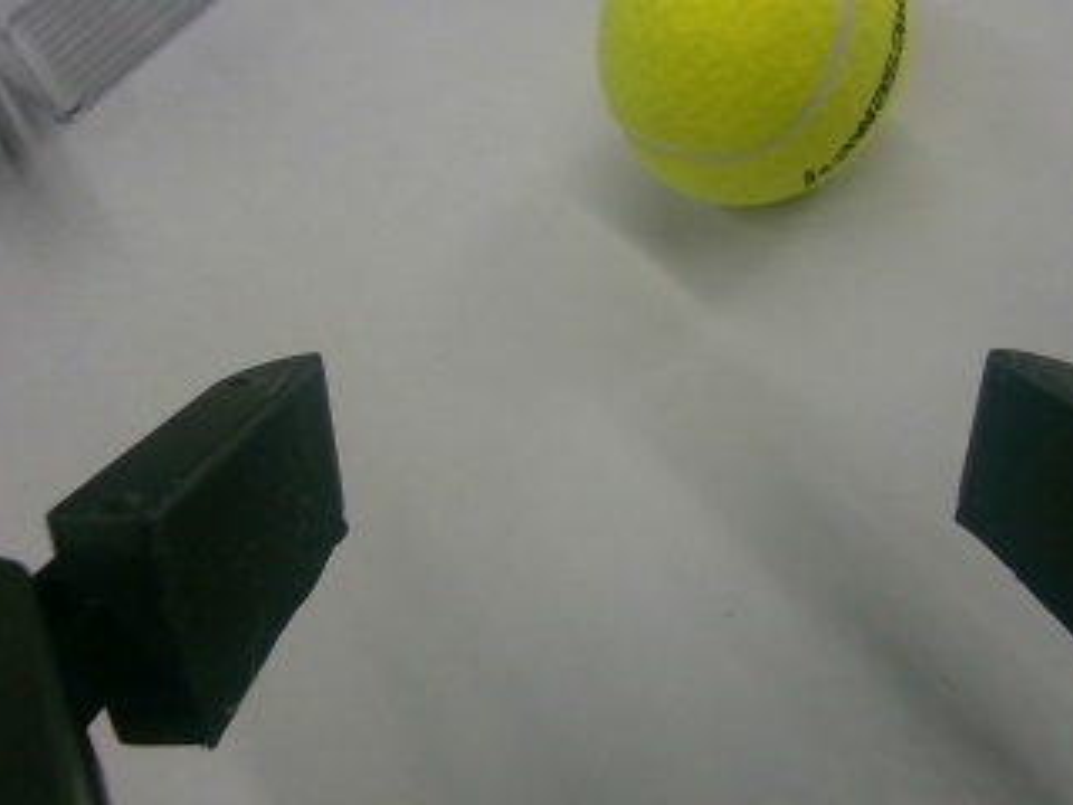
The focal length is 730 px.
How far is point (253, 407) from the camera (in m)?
0.079
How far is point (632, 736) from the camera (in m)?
0.143
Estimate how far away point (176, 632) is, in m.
0.064
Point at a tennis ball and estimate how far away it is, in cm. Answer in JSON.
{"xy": [749, 82], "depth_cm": 13.5}
